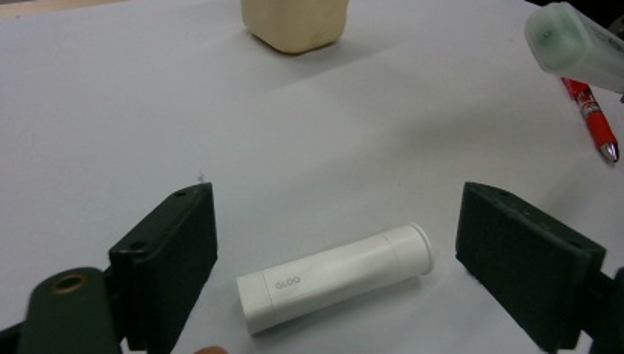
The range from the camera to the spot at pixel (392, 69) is 0.311 m.
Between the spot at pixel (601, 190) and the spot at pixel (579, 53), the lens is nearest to the spot at pixel (579, 53).
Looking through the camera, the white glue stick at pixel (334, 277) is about 0.138 m away.
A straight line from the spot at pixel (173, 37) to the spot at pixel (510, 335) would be 0.345 m long.
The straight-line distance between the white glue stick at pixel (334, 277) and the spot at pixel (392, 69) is 0.235 m.
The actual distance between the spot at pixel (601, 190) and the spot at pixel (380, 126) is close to 0.156 m.
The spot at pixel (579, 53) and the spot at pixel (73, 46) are 0.352 m apart.
